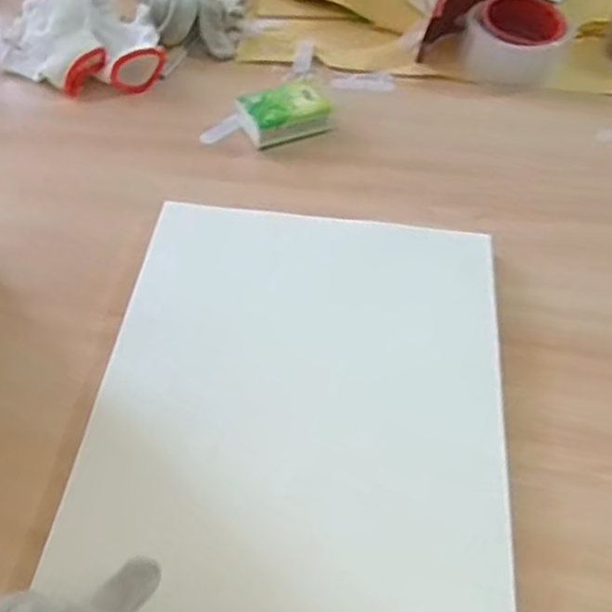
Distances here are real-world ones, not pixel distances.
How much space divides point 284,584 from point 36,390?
0.214 m

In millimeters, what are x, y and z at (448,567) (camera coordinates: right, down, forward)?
(80, 151, 419)

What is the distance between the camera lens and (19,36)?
0.746 metres

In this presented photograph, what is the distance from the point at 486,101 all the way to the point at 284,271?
0.313m

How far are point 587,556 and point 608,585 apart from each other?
0.059ft

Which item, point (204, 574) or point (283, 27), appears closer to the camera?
point (204, 574)

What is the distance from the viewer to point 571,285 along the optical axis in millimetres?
584

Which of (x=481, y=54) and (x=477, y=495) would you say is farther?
(x=481, y=54)

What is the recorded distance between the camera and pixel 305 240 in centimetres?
58.1

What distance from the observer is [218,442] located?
1.542 ft

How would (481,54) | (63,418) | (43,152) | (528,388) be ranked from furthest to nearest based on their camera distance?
(481,54) → (43,152) → (528,388) → (63,418)

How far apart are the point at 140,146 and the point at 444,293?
1.028ft

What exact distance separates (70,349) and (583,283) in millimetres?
387

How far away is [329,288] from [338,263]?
2.7 cm

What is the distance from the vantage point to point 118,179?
62.8 centimetres

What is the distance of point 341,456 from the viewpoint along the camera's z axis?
474 millimetres

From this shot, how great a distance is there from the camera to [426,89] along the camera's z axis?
76.0 cm

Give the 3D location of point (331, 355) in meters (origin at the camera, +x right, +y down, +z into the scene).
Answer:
(0.016, 0.036, 0.520)

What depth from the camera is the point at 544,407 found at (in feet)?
1.687

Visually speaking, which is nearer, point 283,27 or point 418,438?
point 418,438

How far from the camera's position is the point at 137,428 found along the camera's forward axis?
1.498ft

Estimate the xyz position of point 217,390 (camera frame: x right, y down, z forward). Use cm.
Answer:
(-6.3, 5.9, 49.2)

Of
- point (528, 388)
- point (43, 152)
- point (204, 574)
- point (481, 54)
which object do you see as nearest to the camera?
point (204, 574)
